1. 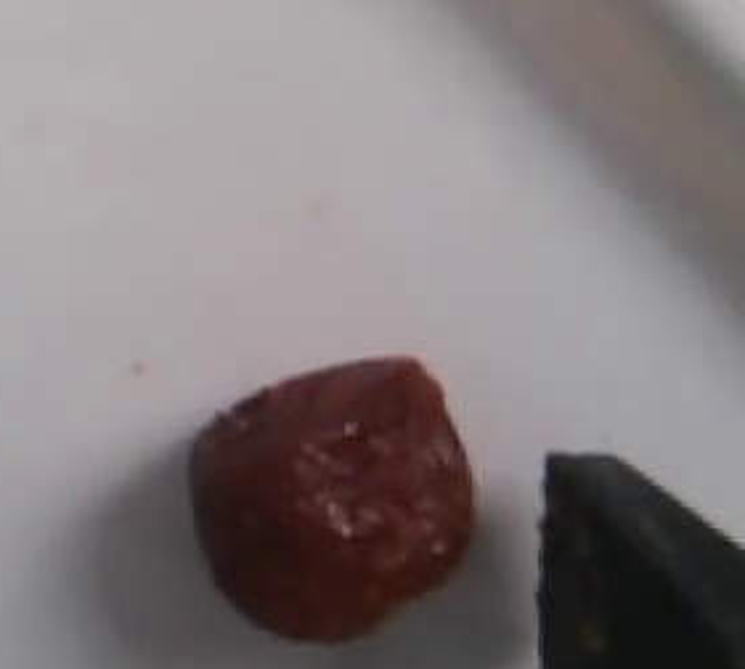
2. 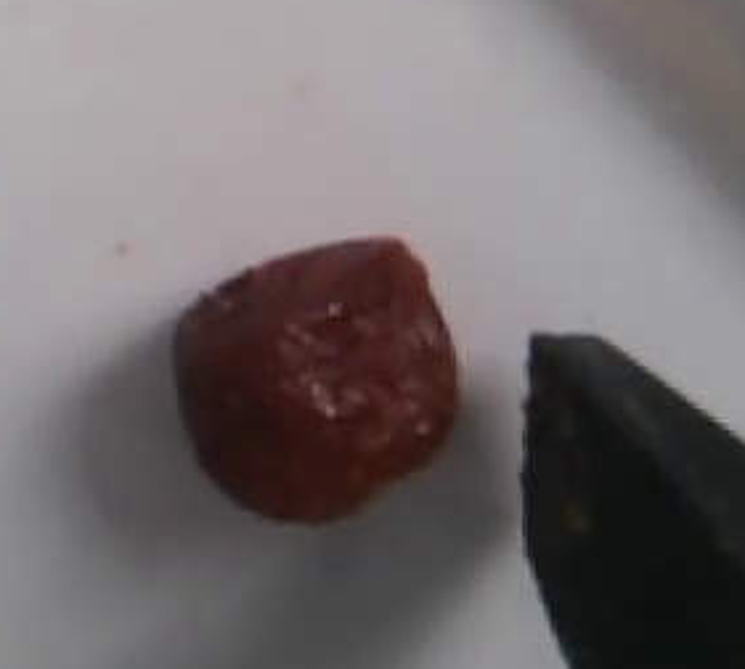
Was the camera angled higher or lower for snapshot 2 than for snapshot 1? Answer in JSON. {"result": "lower"}
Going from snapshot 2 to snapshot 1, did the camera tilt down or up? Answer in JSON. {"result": "up"}
